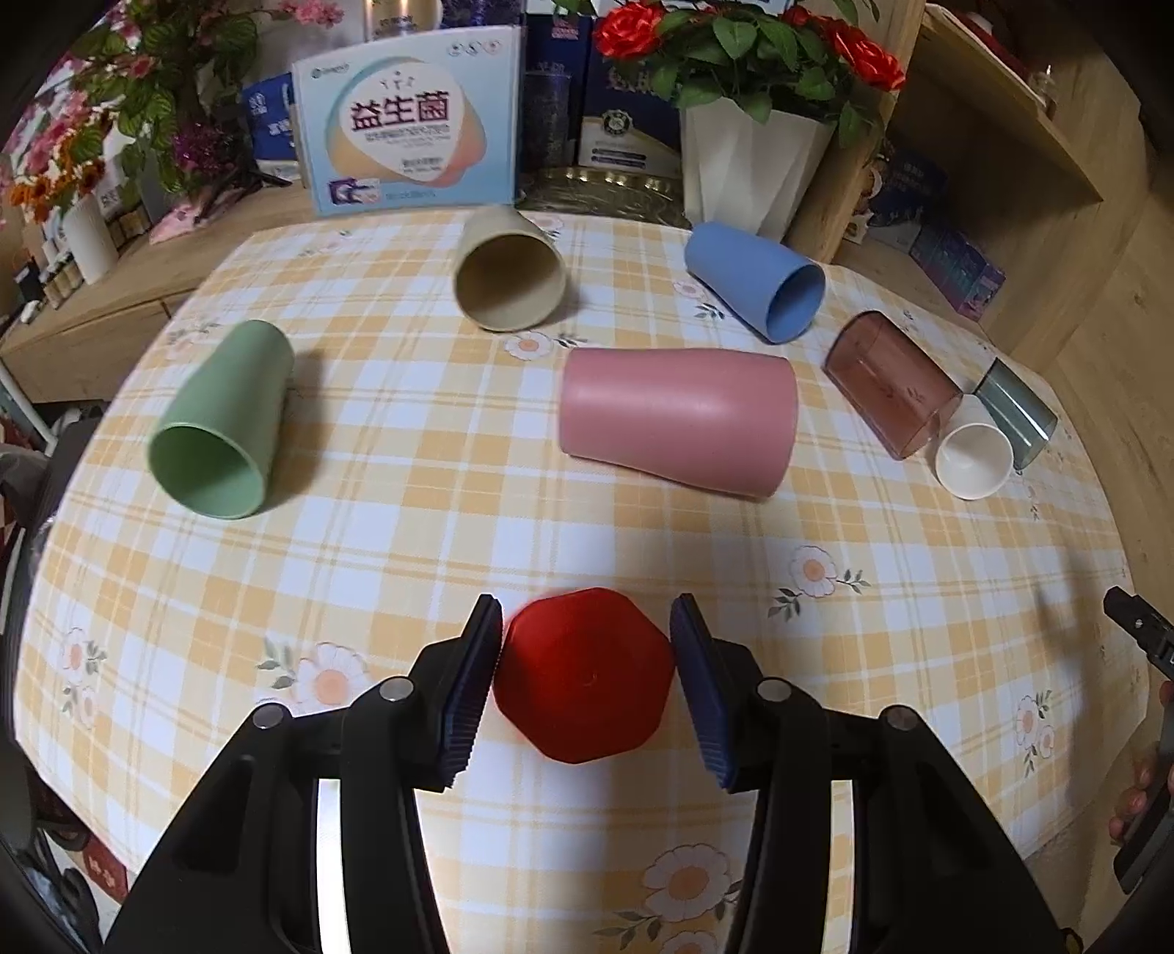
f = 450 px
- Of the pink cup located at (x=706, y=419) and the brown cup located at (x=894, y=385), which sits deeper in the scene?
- I'd go with the brown cup.
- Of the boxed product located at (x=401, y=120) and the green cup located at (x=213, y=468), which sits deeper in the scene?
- I'd go with the boxed product.
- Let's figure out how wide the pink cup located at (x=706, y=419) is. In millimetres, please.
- roughly 62mm
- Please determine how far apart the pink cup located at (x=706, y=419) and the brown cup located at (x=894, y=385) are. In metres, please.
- 0.173m
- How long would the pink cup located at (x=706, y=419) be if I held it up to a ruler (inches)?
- Maybe 4.1in.
